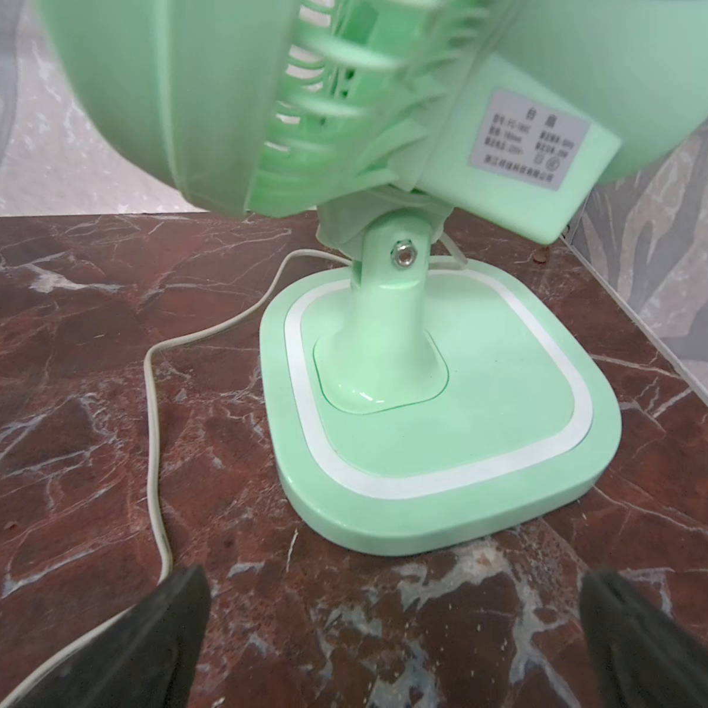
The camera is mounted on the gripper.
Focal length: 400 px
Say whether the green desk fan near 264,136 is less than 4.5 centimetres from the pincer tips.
Nope.
